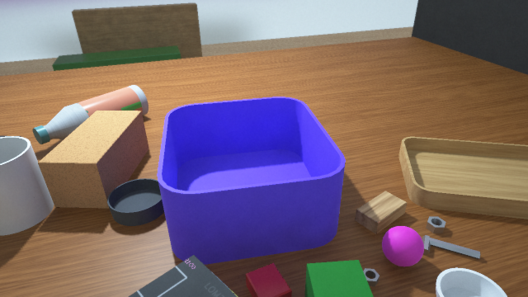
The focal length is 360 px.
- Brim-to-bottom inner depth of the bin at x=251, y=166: 9.4 cm
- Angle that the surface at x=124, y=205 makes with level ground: 0 deg
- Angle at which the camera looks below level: 30 deg
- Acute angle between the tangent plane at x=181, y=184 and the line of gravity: 89 deg
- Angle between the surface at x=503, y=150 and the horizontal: 90 deg
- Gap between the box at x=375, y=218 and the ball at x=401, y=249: 2.1 cm
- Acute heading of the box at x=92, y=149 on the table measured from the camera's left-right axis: 87 deg
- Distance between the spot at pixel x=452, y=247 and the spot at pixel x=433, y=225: 3.4 cm
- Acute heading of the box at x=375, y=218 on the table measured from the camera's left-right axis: 38 deg
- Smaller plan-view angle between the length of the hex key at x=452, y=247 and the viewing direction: 63 deg
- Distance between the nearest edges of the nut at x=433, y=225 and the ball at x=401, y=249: 4.8 cm
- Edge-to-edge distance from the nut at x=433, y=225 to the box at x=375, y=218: 2.9 cm
